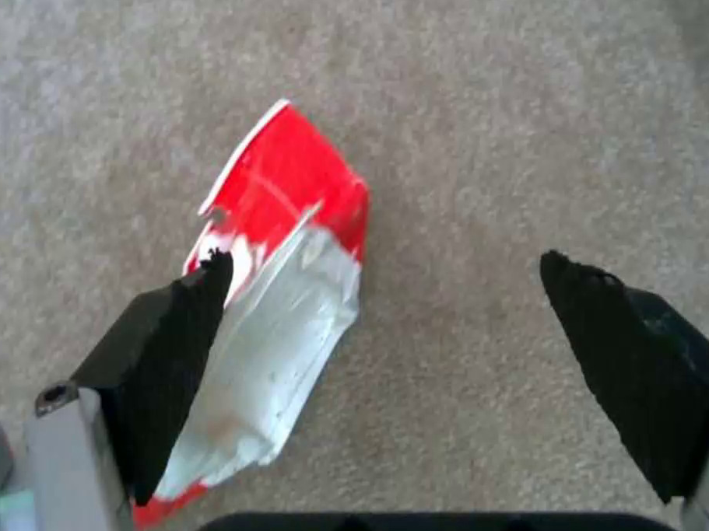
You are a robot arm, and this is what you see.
### I'm trying to tell which is farther from the camera, the surface at <70, 127> or the surface at <527, 459>.
surface at <70, 127>

### Give the depth of the surface at <418, 56> relative to the camera. [millimeters]
221

### How far is the surface at <42, 330> from me, looking through this camera in millimeters?
187

### Could you estimate how far the surface at <36, 133> is from the camera in millimeters?
206

### Give me the depth of the surface at <549, 152>. [millimeters]
211

